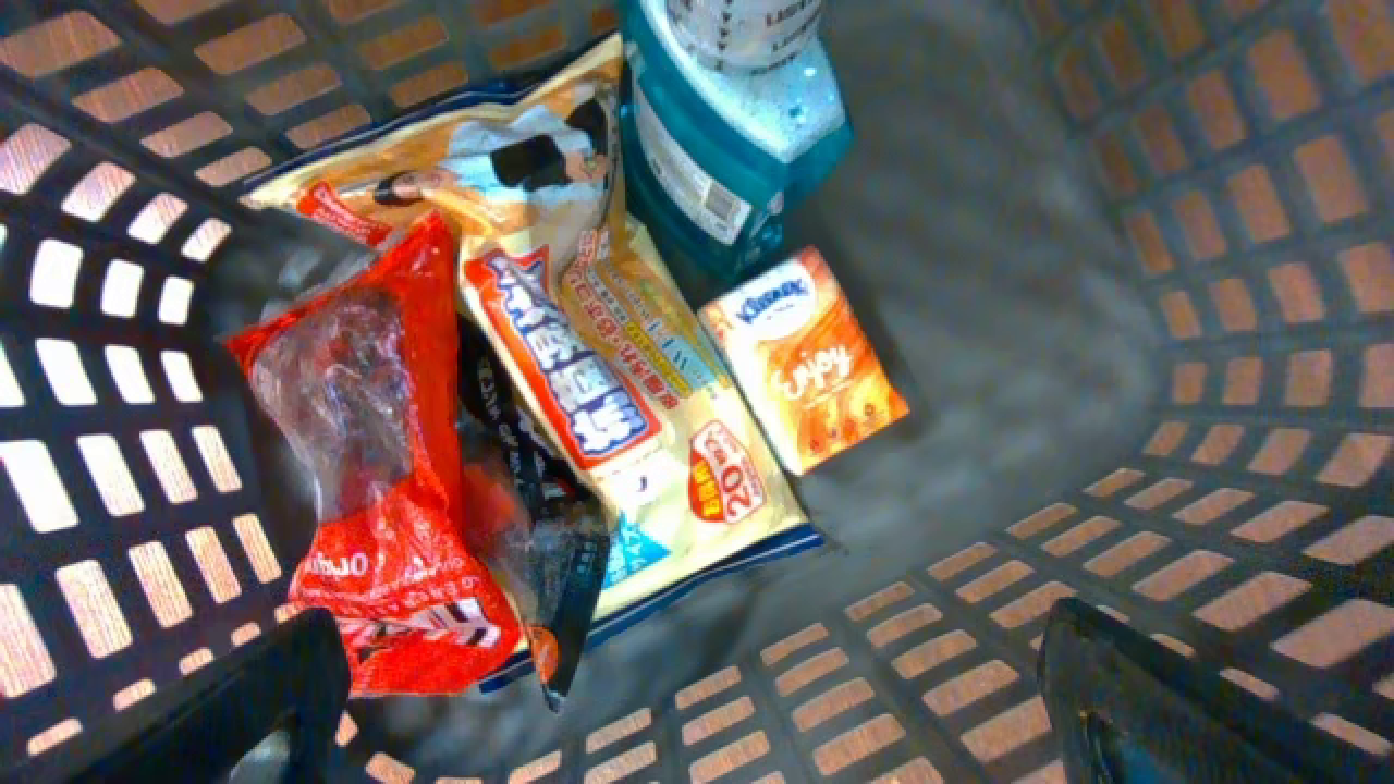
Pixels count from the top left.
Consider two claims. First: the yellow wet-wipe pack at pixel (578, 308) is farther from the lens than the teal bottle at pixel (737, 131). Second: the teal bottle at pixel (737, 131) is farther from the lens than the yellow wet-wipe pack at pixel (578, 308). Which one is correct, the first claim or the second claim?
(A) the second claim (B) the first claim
B
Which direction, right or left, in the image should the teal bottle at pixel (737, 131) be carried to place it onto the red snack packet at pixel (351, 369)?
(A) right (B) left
B
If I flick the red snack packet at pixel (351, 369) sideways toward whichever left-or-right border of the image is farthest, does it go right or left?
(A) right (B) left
A
